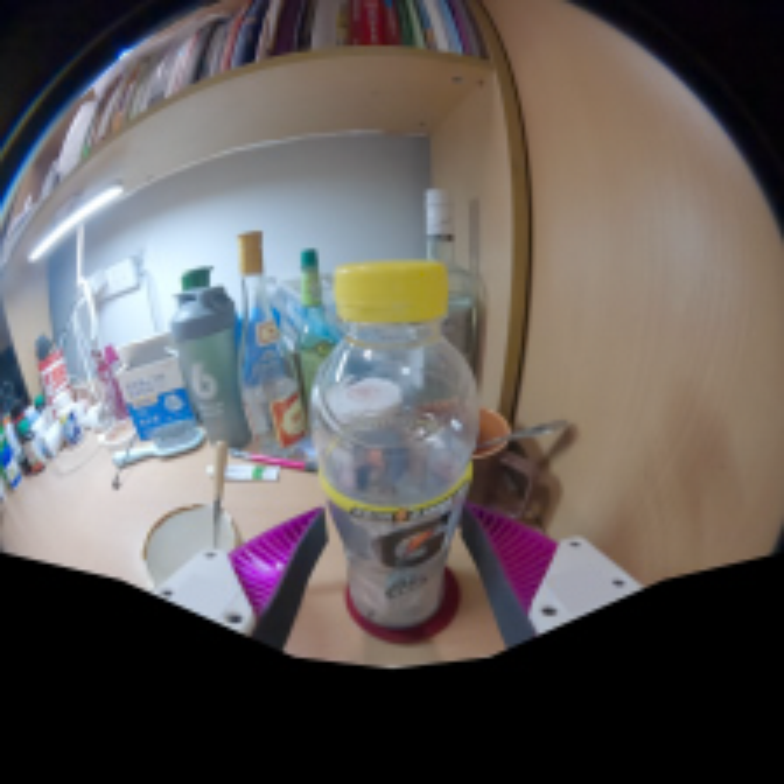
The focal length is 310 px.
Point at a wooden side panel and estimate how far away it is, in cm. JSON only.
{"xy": [614, 281], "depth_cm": 15.4}
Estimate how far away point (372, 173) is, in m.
0.519
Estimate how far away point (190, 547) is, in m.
0.178
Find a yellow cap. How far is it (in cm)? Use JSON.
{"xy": [397, 299], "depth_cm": 8.7}
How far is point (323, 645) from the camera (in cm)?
16.6
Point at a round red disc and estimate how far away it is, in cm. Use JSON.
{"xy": [397, 628], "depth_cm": 17.9}
